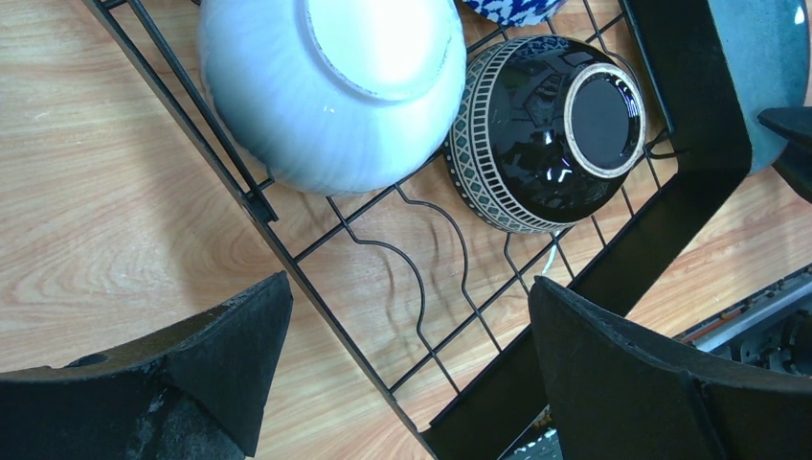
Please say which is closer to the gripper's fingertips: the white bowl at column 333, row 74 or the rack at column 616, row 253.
the white bowl
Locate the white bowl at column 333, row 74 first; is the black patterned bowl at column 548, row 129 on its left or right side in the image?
right
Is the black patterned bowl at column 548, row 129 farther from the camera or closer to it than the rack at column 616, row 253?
closer
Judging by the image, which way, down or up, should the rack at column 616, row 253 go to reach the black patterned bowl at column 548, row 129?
up
